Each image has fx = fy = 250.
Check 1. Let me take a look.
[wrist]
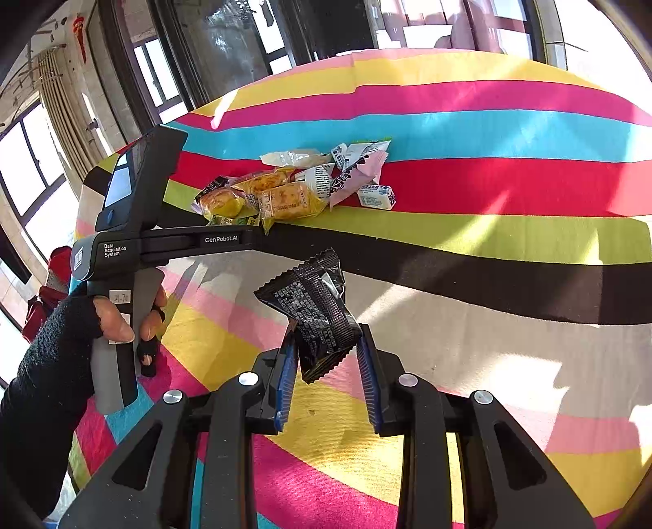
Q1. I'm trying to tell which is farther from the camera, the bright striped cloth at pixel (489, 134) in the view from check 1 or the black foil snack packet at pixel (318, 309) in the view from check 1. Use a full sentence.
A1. Of the bright striped cloth at pixel (489, 134) in the view from check 1 and the black foil snack packet at pixel (318, 309) in the view from check 1, the camera is farther from the bright striped cloth.

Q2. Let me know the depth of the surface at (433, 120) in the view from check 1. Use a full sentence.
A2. The surface at (433, 120) in the view from check 1 sits 223 millimetres from the camera.

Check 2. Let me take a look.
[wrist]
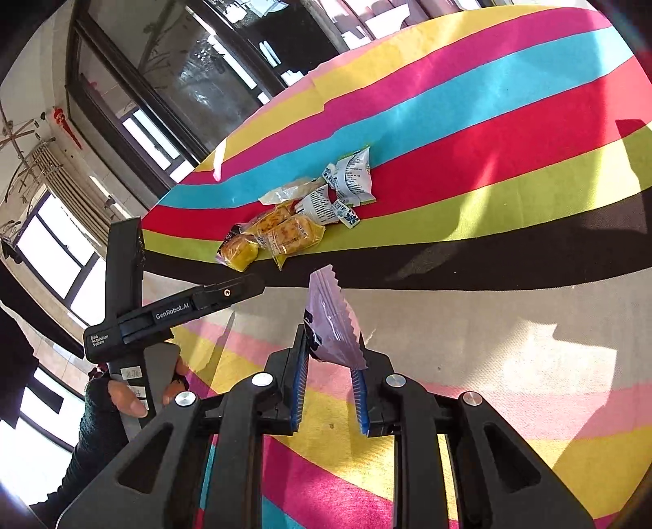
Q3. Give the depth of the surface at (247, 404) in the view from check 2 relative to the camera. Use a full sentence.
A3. Measured from the camera, the surface at (247, 404) in the view from check 2 is 65 millimetres away.

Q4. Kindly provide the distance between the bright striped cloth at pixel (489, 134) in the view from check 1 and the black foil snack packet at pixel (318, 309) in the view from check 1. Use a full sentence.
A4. Between the bright striped cloth at pixel (489, 134) in the view from check 1 and the black foil snack packet at pixel (318, 309) in the view from check 1, the distance is 241 millimetres.

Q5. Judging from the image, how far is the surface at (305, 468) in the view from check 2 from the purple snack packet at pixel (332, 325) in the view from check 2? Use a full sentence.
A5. As the crow flies, the surface at (305, 468) in the view from check 2 to the purple snack packet at pixel (332, 325) in the view from check 2 is 106 millimetres.

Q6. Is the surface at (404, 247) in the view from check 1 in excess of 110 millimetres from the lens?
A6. yes

